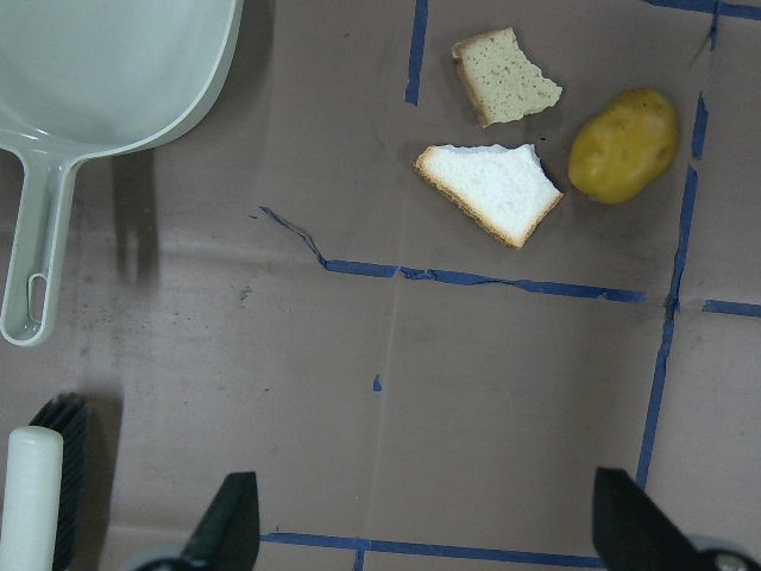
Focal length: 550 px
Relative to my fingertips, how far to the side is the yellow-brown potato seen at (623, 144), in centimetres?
Looks like 16.3 centimetres right.
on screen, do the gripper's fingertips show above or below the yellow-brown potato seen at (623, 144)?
In the image, the gripper's fingertips are below the yellow-brown potato seen at (623, 144).
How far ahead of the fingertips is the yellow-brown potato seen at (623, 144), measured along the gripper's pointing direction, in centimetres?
Close to 25.9 centimetres.
